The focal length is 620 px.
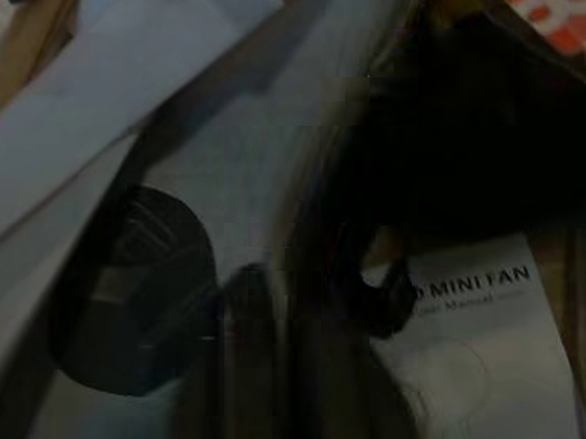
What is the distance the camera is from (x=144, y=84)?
0.323 ft

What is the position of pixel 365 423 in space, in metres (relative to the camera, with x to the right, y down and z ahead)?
(0.008, 0.023, 0.073)

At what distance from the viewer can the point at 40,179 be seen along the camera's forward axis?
10.2cm

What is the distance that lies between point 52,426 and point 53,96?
0.064 m

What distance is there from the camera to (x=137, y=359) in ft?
0.374

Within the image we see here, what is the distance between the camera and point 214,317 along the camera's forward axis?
9.8 centimetres

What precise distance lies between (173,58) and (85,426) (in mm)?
70

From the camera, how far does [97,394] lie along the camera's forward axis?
0.378 ft

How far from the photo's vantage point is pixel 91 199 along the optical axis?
0.345 ft

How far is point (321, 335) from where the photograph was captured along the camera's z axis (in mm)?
82

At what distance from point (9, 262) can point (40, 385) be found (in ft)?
0.094

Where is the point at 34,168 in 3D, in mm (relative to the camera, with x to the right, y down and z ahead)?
(-44, -9, 102)

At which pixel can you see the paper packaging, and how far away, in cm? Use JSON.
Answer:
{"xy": [193, 15], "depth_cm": 9.5}

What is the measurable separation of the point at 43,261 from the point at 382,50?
7.6cm

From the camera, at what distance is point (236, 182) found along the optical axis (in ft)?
0.377
